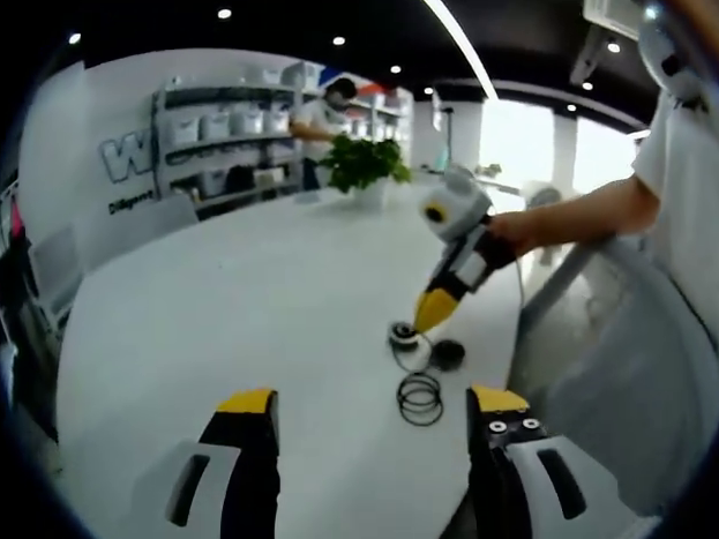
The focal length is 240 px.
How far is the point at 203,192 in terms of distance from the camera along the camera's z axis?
190.4cm

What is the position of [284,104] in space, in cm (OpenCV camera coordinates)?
(-94.4, -205.8, 245.0)

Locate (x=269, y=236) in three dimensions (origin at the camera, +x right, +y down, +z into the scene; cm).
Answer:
(-26.5, -10.0, 68.5)

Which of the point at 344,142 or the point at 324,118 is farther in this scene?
the point at 324,118

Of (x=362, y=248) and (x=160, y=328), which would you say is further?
(x=362, y=248)

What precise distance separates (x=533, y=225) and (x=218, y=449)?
34.5 cm

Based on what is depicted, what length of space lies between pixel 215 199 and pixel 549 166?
544.0 centimetres

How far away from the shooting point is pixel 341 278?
45.2cm

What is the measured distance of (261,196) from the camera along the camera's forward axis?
2628 millimetres

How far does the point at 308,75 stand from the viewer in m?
2.23

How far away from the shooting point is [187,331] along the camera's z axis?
1.003 ft

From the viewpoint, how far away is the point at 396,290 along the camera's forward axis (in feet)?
1.35

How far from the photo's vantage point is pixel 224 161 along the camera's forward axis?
7.317ft

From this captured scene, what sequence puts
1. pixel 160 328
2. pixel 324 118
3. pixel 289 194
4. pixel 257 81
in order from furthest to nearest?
pixel 289 194 > pixel 257 81 > pixel 324 118 > pixel 160 328

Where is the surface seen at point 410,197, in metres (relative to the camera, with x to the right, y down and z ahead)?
(0.255, -0.364, 1.190)

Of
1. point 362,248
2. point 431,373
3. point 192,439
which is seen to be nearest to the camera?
point 192,439

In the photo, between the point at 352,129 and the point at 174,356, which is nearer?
the point at 174,356

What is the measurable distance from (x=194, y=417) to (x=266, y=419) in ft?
0.67

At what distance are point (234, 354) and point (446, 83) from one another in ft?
17.83

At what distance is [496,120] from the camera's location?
375.7cm

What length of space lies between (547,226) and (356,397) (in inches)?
12.21

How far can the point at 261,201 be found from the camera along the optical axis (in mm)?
2648

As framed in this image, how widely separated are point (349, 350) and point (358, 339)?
0.072 ft
